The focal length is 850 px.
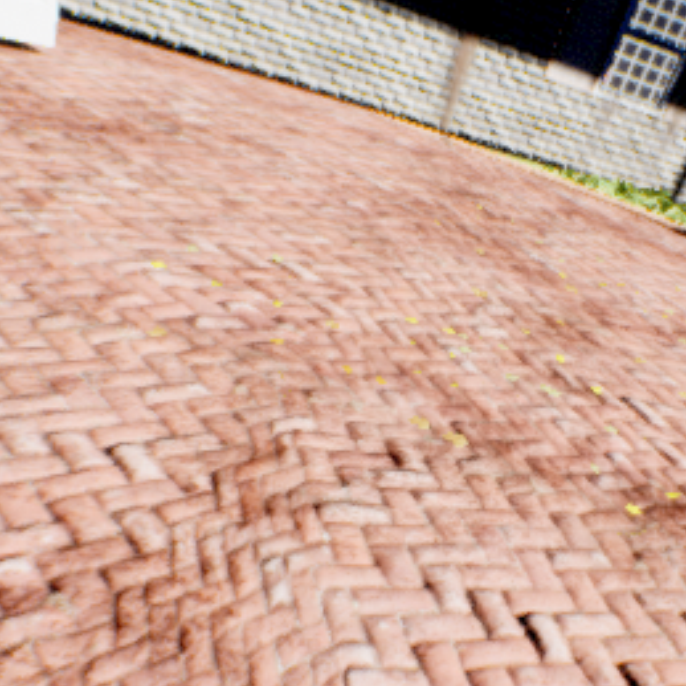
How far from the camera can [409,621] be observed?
3.28 m

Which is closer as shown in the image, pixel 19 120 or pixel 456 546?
pixel 456 546

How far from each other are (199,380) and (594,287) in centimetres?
407

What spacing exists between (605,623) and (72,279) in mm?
3510

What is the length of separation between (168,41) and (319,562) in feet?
26.3

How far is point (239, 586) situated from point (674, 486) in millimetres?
2634

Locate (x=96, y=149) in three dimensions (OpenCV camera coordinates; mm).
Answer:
(-1797, -1433, 7066)

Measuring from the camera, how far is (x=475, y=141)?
11.0m

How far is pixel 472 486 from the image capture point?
166 inches

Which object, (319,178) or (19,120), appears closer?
(19,120)

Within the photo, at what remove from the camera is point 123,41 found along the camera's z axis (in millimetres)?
10061

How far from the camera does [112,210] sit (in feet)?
20.2

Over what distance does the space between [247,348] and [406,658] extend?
2329 millimetres

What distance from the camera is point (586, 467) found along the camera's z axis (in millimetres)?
4595

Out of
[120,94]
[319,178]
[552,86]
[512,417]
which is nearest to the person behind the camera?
[512,417]

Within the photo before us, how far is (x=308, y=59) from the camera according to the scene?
10.3m

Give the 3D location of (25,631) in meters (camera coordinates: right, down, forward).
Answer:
(-1.04, 0.99, 3.00)

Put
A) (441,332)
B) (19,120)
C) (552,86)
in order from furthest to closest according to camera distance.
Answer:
1. (552,86)
2. (19,120)
3. (441,332)

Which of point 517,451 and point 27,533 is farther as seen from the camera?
point 517,451

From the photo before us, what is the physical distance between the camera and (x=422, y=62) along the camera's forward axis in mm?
10329

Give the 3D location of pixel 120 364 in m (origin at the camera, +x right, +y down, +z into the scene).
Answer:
(-1.08, 0.13, 4.56)

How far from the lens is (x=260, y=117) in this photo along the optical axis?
356 inches

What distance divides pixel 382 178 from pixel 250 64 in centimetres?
278
